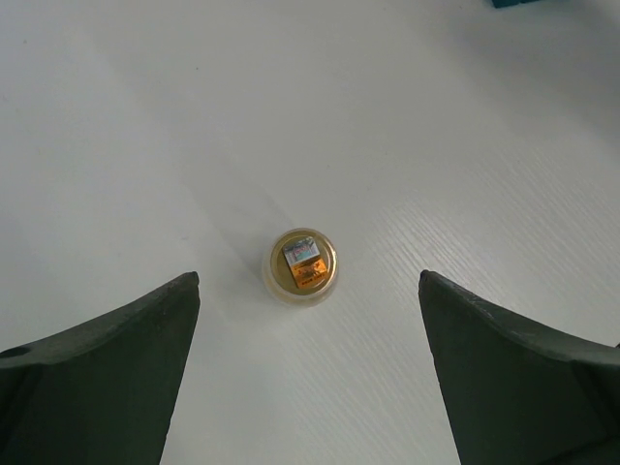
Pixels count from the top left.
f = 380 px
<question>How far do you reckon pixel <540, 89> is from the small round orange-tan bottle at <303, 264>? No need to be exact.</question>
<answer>About 12 inches, straight-line.</answer>
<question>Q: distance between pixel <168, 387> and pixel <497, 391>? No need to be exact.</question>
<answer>4 inches or so.</answer>
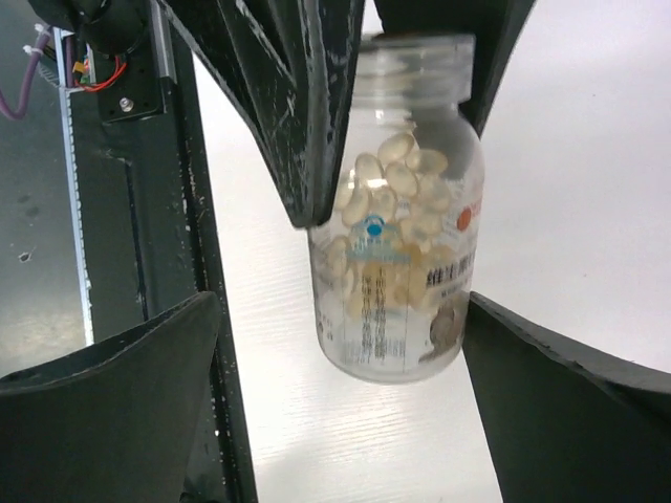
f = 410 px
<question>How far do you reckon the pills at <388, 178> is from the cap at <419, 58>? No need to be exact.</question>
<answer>About 1 inch, straight-line.</answer>
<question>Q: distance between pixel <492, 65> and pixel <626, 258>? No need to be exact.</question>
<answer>15 inches or so.</answer>
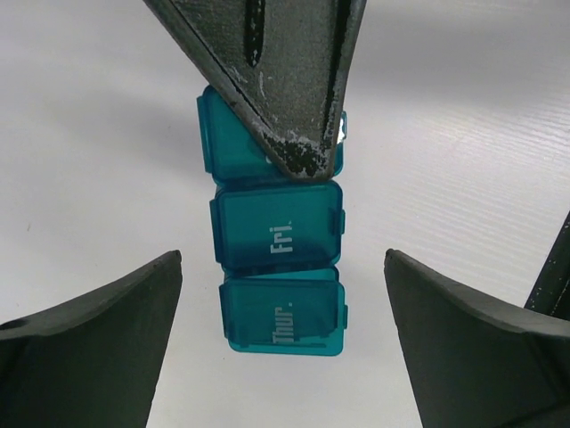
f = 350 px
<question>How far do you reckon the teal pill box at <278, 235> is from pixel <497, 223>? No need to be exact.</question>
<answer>About 9 inches, straight-line.</answer>
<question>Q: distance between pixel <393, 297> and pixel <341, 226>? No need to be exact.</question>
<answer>2 inches or so.</answer>
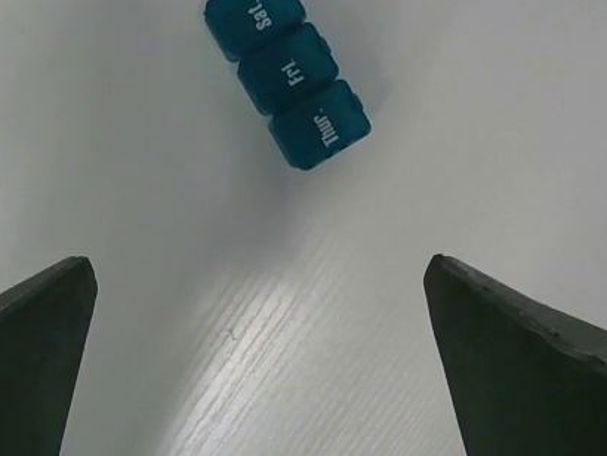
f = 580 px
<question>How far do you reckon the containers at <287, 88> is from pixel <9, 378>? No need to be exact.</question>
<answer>About 7 inches, straight-line.</answer>
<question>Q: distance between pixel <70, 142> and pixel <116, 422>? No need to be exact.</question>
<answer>5 inches or so.</answer>
